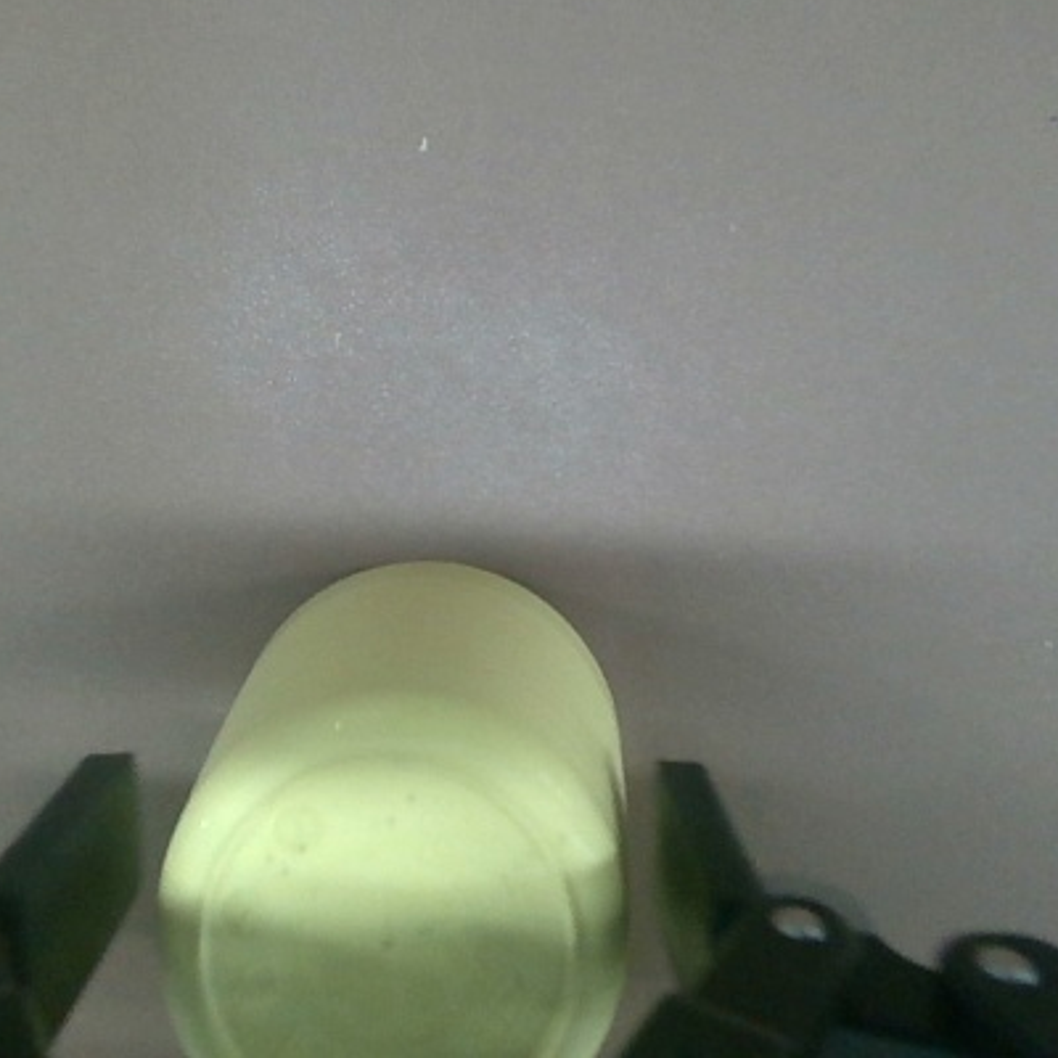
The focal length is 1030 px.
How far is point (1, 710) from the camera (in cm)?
20.2
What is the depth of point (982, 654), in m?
0.198
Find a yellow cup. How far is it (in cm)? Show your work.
Position in the image: (392, 884)
Opposite edges: (186, 810), (622, 810)
Size in pixels = 622 - 186 = 436 px
True size ≈ 5.3 cm
Distance = focal length · true size / size in pixels = 1030 · 5.3 / 436 = 12.5 cm
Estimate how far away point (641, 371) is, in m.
0.203
